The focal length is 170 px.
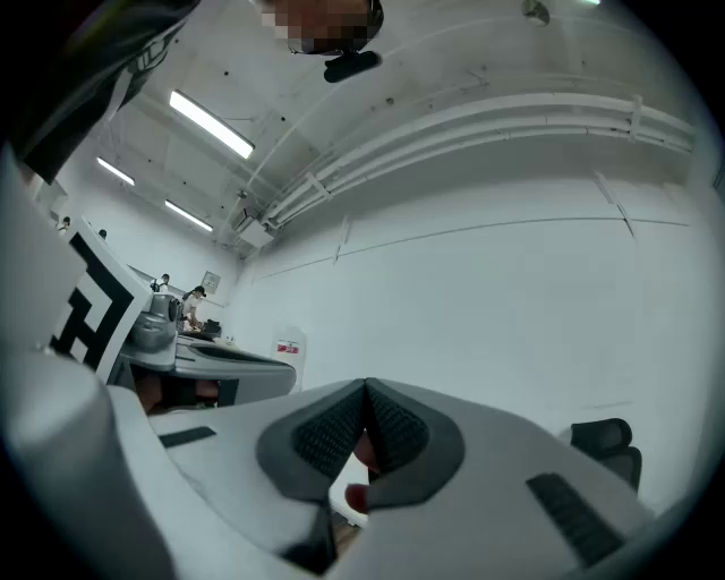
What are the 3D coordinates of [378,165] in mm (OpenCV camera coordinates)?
(139, -1205, 1389)

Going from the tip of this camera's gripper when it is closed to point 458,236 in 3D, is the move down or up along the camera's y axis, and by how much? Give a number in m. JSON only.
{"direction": "up", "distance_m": 0.471}

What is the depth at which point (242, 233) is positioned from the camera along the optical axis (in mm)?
2908

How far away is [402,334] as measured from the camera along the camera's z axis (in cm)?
108.4

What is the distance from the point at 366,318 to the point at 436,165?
6.019 ft

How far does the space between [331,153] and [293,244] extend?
1.544 meters

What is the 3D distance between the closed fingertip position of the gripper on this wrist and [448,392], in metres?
0.956

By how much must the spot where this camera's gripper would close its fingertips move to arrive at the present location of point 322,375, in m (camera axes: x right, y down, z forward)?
(-0.344, 0.638, 1.215)

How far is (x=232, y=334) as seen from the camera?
2.906m

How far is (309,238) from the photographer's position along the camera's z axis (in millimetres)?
2469

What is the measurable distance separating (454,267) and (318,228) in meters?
2.075

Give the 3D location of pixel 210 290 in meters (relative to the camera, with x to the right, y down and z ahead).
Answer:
(-4.134, -0.068, 3.647)

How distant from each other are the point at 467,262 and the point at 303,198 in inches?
78.87

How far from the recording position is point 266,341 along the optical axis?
203.2 centimetres

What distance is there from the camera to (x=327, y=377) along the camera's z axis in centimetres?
127.6

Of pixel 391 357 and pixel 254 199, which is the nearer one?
pixel 391 357

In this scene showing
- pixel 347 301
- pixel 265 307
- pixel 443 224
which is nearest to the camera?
pixel 443 224

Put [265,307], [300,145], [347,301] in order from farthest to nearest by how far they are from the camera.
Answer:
[265,307], [300,145], [347,301]

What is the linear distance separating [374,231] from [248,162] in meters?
2.293

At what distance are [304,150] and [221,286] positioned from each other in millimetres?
4140

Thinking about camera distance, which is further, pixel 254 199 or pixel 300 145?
pixel 254 199

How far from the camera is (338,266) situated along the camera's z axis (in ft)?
5.769

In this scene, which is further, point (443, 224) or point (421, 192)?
point (421, 192)

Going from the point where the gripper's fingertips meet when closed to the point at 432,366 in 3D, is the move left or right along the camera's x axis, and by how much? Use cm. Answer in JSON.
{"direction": "right", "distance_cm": 39.8}

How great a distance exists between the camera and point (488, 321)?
81.6cm

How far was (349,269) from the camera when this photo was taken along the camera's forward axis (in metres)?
1.643

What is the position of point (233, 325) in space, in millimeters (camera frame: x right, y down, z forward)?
(-2732, 685, 3029)
